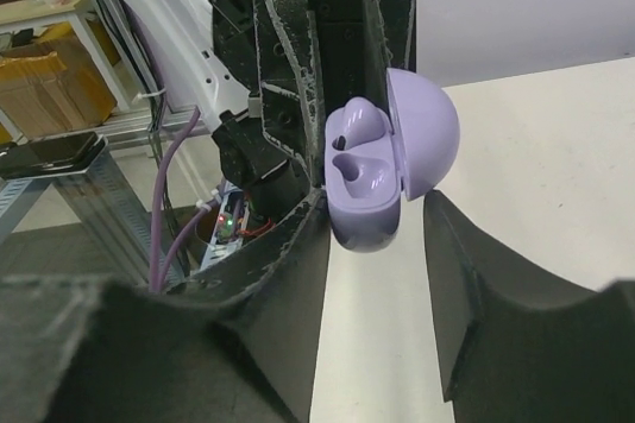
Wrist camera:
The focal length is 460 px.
Question: Camera distance of the pale purple charging case at x=378, y=157? Use millimeters. Format: JSON
Answer: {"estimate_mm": 127}

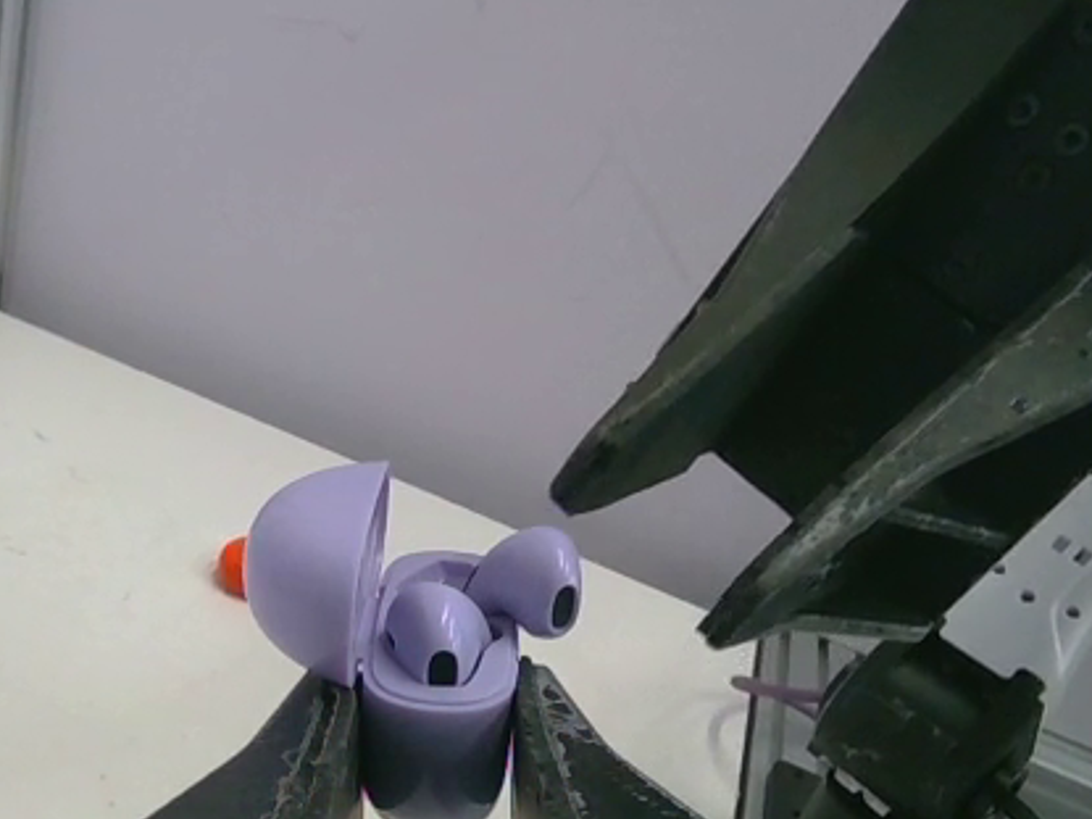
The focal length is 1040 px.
Question: Camera distance of the purple earbud at x=527, y=580? Use millimeters. Format: JSON
Answer: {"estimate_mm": 138}

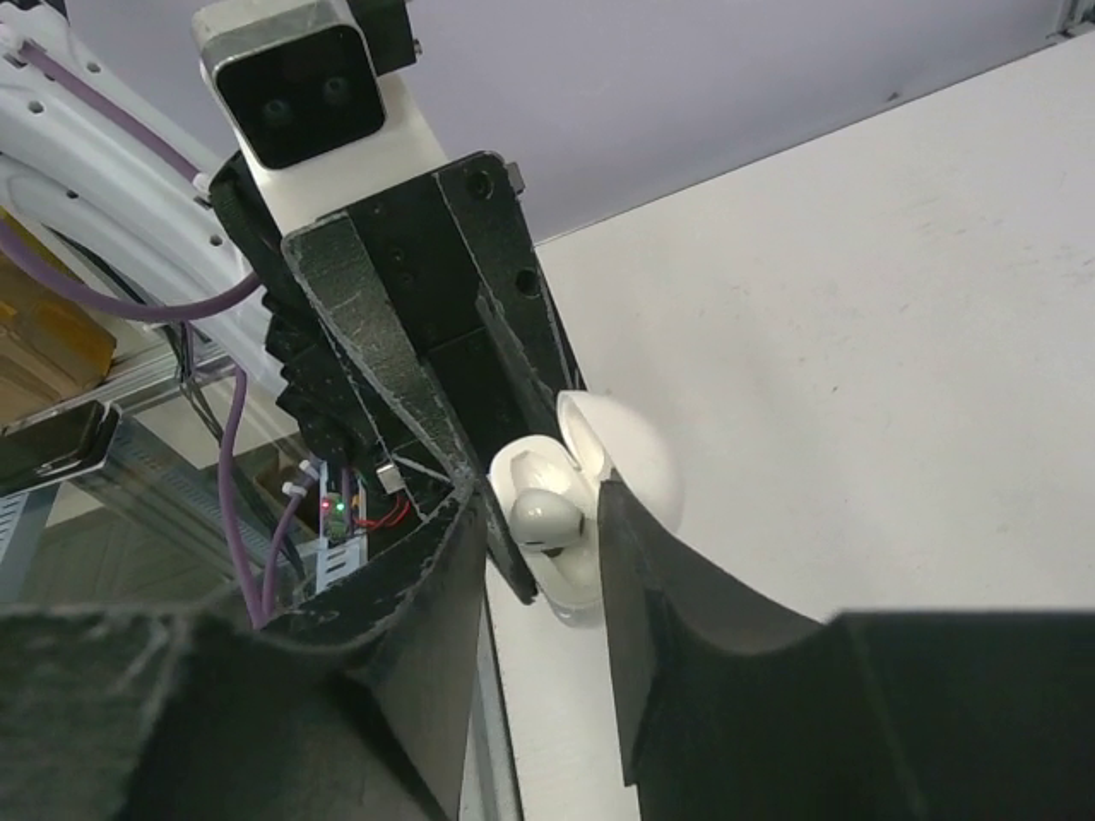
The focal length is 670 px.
Question: Camera distance of the white earbud at x=544, y=520? Use millimeters. Format: JSON
Answer: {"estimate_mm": 148}

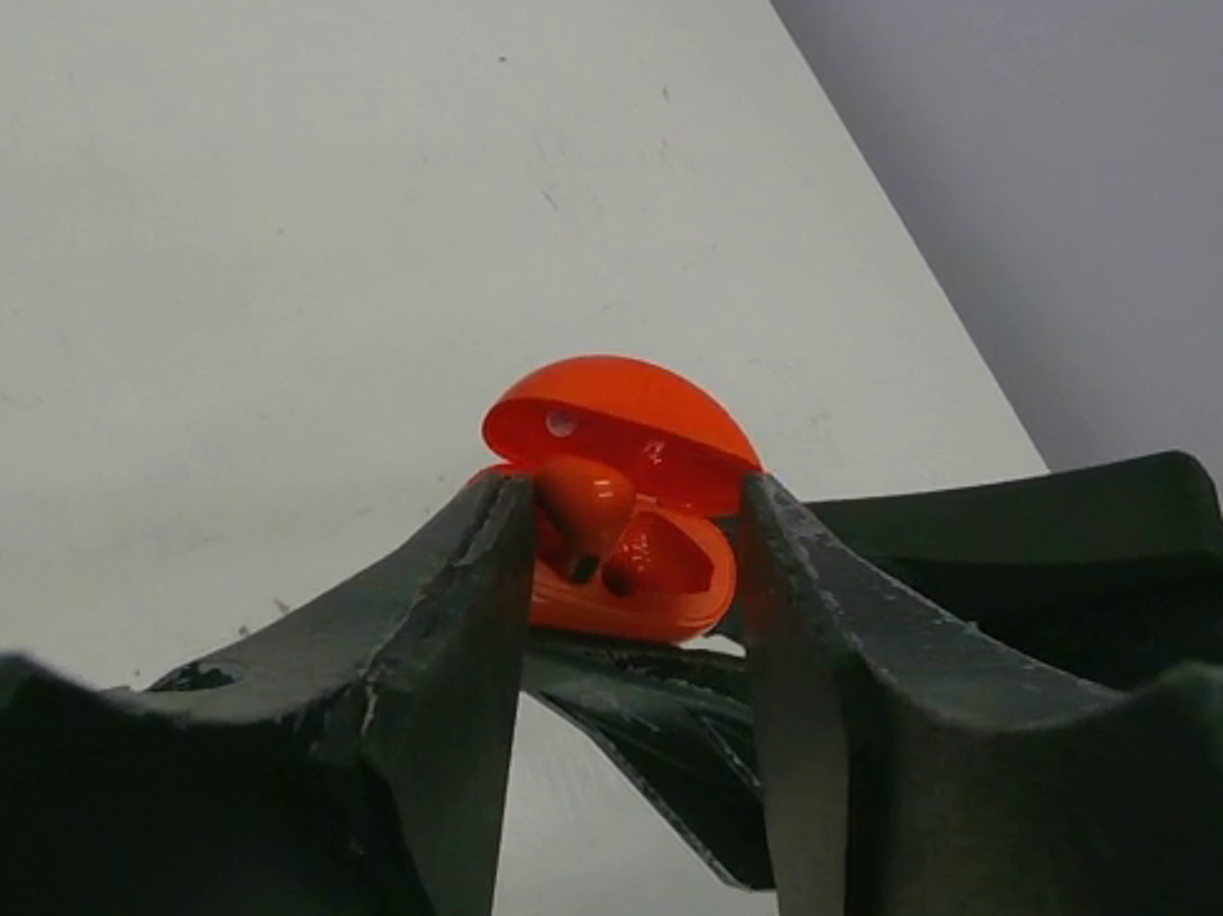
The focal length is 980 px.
Question: Camera distance of the lid at x=625, y=413? Use millimeters. Format: JSON
Answer: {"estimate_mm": 154}

